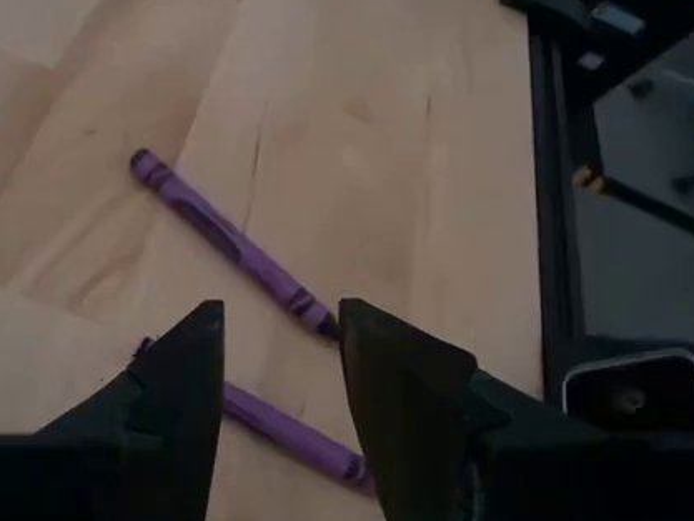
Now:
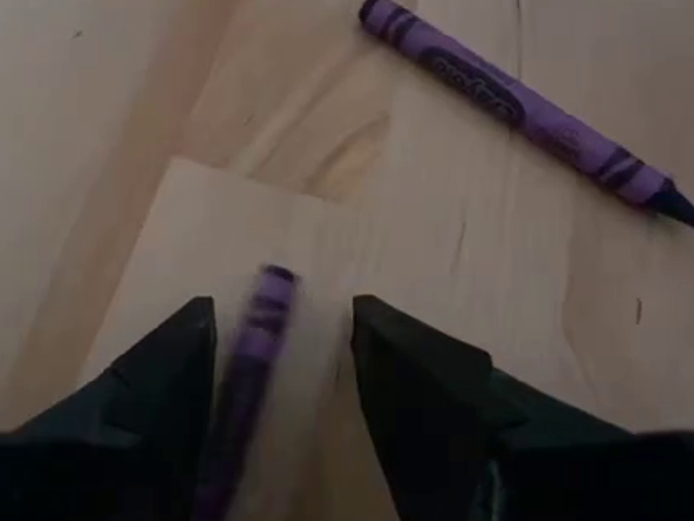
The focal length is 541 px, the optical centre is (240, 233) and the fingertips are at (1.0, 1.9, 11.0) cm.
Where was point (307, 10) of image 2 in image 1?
[90, 152]
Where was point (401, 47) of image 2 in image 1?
[160, 194]
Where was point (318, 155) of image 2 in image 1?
[82, 278]
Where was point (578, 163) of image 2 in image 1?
[276, 296]
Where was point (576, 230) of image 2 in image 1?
[271, 347]
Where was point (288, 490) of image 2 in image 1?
out of view
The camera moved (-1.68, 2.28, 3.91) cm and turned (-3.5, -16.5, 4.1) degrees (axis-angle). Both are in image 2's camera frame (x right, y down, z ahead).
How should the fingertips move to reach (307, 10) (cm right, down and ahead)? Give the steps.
In image 1: (90, 152)
Lens distortion: small
Without the rotation = (90, 152) rotated by (3.5, 16.5, -4.1) degrees = (242, 127)
Parallax in y = 127 - 10 = 117 px
Pixels from centre = 127 - 233 = -106 px
Depth = (focal length · move down - pixels from centre · move ahead) / parallax = (541 · 2.28 - (-106) · 3.91) / 117 = (1233.48 - (-414.46)) / 117 = 1647.94 / 117 = 14.1 cm
Right of the camera = (x - centre x) · depth / focal length = (307 - 240) · 14.1 / 541 = 1.7 cm
Down from the camera = (y - centre y) · depth / focal length = (10 - 233) · 14.1 / 541 = -5.8 cm
From the fingertips = (right, down, depth) - fingertips = (1.7, -5.8, 14.1) - (1.0, 1.9, 11.0) = (0.7, -7.7, 3.1) cm
Between the fingers? no
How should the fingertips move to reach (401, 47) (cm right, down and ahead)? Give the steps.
In image 1: (160, 194)
Lens distortion: small
Without the rotation = (160, 194) rotated by (3.5, 16.5, -4.1) degrees = (313, 161)
Parallax in y = 161 - 47 = 114 px
Pixels from centre = 161 - 233 = -72 px
Depth = (focal length · move down - pixels from centre · move ahead) / parallax = (541 · 2.28 - (-72) · 3.91) / 114 = (1233.48 - (-281.52)) / 114 = 1515 / 114 = 13.3 cm
Right of the camera = (x - centre x) · depth / focal length = (401 - 240) · 13.3 / 541 = 4.0 cm
Down from the camera = (y - centre y) · depth / focal length = (47 - 233) · 13.3 / 541 = -4.6 cm
From the fingertips = (right, down, depth) - fingertips = (4.0, -4.6, 13.3) - (1.0, 1.9, 11.0) = (3.0, -6.5, 2.3) cm
Between the fingers? no
